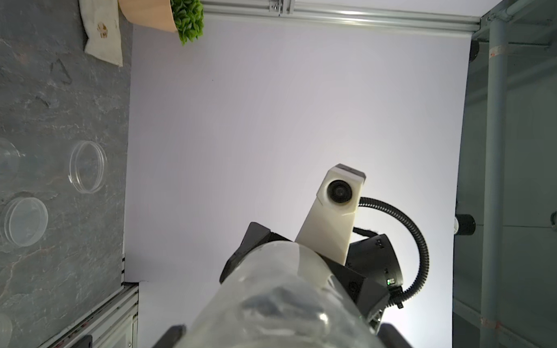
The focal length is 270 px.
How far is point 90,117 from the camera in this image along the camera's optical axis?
0.515 meters

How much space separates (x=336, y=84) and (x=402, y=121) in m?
0.215

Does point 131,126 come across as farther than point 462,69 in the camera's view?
No

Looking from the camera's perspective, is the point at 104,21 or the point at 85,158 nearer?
the point at 85,158

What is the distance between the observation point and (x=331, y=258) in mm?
218

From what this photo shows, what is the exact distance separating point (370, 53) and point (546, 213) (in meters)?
2.603

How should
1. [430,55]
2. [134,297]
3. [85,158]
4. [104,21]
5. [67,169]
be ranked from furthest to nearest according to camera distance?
[430,55] → [134,297] → [104,21] → [85,158] → [67,169]

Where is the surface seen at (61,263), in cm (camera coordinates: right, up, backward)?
(-36.5, -14.1, -44.7)

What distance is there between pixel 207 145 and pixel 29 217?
429 mm

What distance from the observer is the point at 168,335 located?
0.084 m

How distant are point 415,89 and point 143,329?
0.994 metres

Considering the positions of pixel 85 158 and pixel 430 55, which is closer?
pixel 85 158

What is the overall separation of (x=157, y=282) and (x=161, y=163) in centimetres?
31.1

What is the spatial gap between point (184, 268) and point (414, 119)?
2.493ft

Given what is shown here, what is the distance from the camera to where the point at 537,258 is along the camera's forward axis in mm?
2308

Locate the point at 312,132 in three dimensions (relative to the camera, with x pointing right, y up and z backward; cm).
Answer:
(9.5, 10.8, -77.5)

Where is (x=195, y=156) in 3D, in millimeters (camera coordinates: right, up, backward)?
(-229, 43, -750)

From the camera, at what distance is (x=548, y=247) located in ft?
7.560

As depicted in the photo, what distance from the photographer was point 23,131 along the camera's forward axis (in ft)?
1.213

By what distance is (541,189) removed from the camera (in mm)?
2381

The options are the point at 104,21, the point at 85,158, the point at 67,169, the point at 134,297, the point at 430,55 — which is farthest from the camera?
the point at 430,55

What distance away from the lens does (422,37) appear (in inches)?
31.28

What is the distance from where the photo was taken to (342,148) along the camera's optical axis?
78.0 cm
